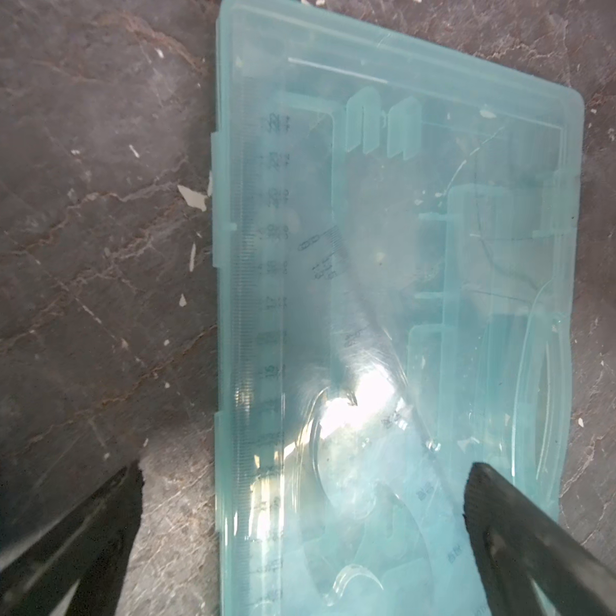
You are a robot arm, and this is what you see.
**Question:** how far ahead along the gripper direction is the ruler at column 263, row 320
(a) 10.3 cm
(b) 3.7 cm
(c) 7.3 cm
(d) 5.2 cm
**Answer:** b

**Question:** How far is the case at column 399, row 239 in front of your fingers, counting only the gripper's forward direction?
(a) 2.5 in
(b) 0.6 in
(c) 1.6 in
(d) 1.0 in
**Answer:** a

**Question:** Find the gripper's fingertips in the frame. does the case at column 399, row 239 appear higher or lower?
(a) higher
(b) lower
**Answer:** a

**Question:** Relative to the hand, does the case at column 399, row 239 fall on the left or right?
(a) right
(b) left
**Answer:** a

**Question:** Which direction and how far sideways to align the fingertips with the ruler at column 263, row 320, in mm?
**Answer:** 14 mm left

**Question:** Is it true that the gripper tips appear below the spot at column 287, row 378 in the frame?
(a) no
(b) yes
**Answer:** b

